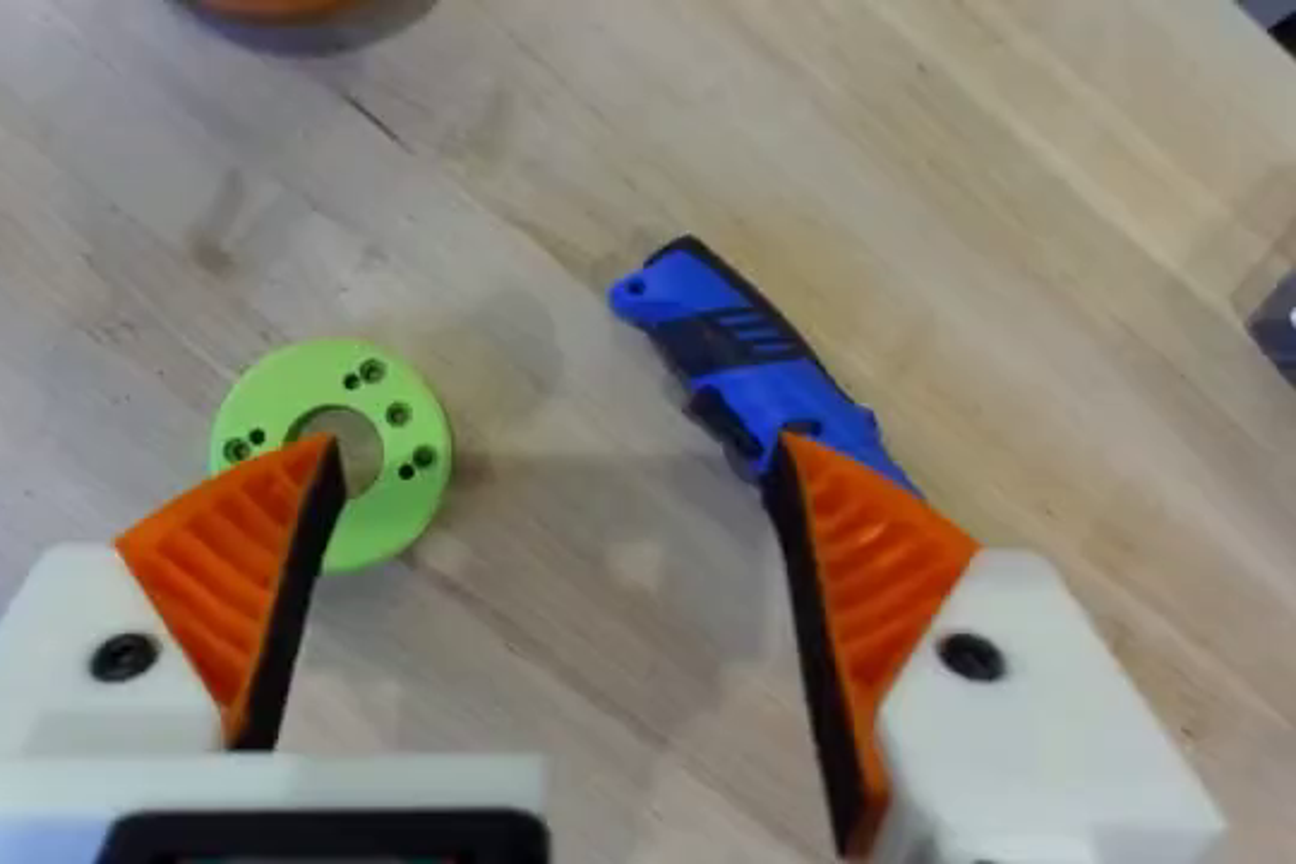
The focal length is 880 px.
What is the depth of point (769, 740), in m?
0.372
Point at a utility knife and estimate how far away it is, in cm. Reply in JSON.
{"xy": [757, 382], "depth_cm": 34.1}
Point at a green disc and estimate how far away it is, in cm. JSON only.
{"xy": [279, 397], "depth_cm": 32.7}
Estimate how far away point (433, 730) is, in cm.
35.0
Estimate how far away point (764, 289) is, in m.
0.383
